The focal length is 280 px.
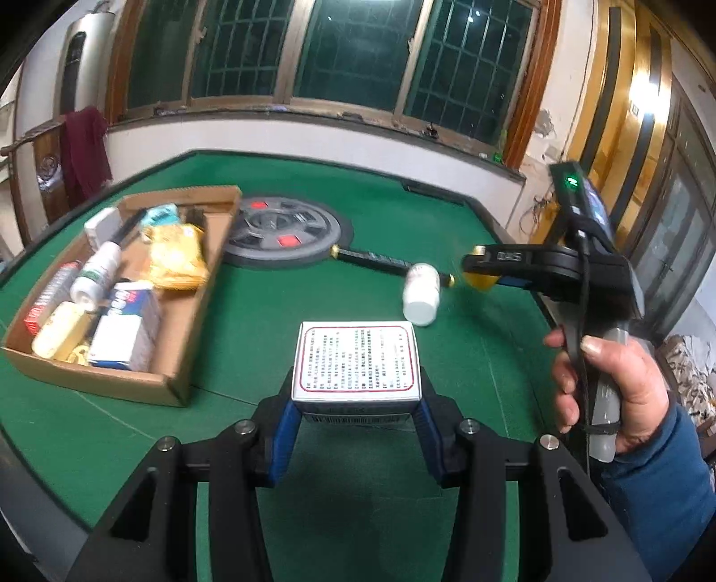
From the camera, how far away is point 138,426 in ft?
0.404

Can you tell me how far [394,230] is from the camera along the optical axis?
41.8 cm

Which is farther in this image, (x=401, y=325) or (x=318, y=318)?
(x=318, y=318)

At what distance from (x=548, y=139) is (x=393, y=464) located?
170.4cm

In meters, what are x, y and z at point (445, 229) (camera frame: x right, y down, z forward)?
(0.163, -0.132, 0.476)

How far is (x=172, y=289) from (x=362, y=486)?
227mm

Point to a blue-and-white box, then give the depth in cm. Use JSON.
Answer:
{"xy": [127, 331], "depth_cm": 13.3}

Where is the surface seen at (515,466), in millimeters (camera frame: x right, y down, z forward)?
(47, 49, 61)

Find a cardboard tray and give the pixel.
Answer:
[179,349]

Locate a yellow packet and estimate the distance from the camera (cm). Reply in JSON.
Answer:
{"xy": [176, 257], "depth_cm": 20.0}

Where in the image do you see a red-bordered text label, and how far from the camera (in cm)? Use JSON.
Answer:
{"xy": [356, 358], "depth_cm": 10.2}

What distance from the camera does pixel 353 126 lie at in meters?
1.144

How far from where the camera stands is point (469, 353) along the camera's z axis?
24.2 centimetres

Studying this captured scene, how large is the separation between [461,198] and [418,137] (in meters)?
0.717

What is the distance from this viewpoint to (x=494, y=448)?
62 millimetres

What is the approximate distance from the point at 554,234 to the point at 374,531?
168.5 cm

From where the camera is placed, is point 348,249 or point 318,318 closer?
point 318,318

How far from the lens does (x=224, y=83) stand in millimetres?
1097

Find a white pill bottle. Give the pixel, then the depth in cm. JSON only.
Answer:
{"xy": [420, 293], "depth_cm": 24.6}

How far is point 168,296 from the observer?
0.208 m

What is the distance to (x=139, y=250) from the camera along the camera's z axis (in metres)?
0.246

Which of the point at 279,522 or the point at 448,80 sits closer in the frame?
the point at 279,522
